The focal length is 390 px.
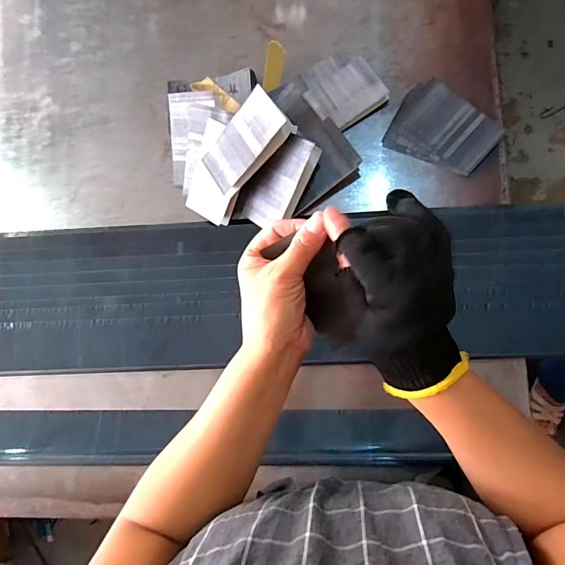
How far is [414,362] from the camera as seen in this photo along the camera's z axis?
27.7cm

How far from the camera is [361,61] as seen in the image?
52.4cm

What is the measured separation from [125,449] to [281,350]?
34.7cm

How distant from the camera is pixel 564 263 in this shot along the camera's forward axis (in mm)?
435

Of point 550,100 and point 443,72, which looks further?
point 550,100

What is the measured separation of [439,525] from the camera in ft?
0.782

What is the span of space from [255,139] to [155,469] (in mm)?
368

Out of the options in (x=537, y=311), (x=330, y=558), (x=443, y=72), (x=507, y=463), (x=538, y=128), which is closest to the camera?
(x=330, y=558)

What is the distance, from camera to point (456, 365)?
0.963ft

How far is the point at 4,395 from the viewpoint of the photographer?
0.562 m

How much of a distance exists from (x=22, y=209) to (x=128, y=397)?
12.68 inches

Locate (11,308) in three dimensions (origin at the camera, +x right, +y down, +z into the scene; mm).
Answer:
(-365, 38, 554)

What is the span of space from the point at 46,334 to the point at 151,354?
15.6 centimetres

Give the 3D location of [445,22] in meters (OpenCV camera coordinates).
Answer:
(0.220, -0.344, 0.511)

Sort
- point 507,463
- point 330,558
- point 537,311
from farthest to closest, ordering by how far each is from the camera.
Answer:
1. point 537,311
2. point 507,463
3. point 330,558

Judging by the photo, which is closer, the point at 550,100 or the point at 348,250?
the point at 348,250

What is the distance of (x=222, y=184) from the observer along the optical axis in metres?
0.500

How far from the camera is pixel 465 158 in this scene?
48.1 cm

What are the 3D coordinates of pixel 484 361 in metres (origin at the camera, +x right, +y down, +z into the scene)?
(0.247, 0.096, 0.445)

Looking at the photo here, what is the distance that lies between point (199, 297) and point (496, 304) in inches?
14.57

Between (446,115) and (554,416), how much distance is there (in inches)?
39.78

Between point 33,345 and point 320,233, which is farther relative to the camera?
point 33,345

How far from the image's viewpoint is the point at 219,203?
0.514 metres
